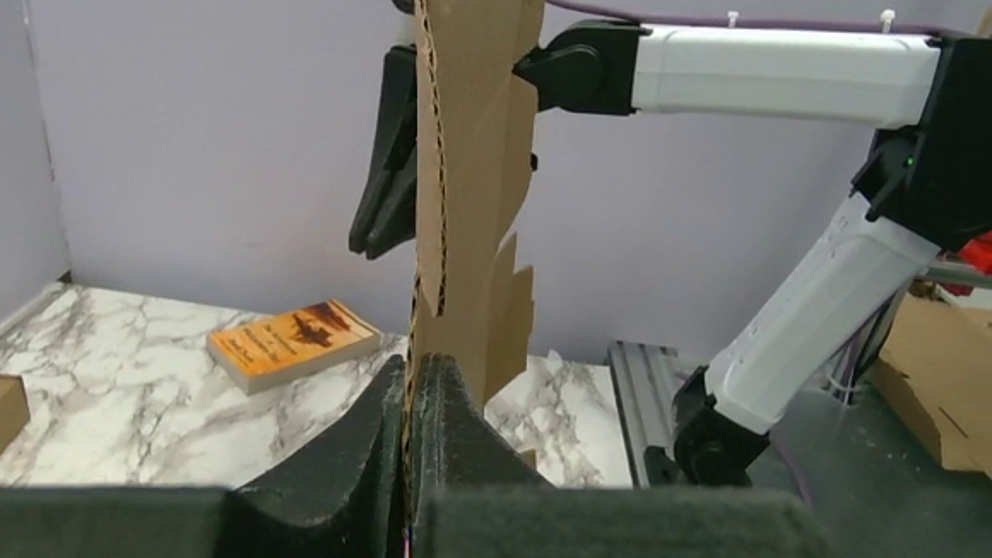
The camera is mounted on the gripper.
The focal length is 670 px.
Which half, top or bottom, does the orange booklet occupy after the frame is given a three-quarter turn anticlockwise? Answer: top
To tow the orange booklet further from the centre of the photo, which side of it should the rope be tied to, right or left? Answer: left
